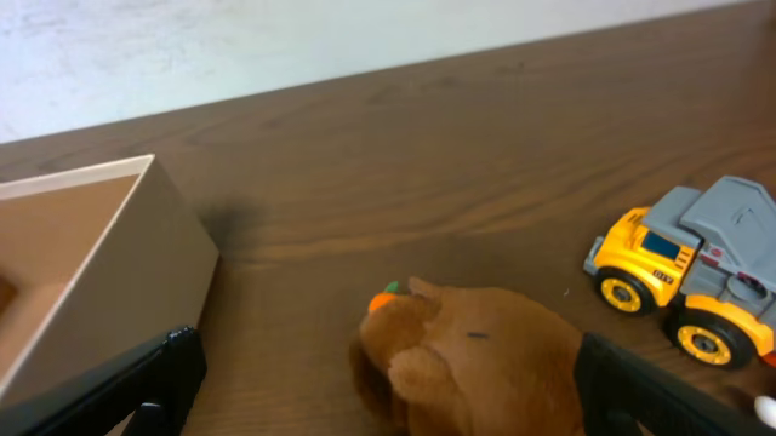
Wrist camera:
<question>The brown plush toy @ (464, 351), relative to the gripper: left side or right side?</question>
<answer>right</answer>
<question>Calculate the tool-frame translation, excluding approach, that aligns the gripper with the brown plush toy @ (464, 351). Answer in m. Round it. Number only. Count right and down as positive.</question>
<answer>[0.03, 0.04]</answer>
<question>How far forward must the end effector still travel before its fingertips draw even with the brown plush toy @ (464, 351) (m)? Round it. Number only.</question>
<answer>0.05</answer>
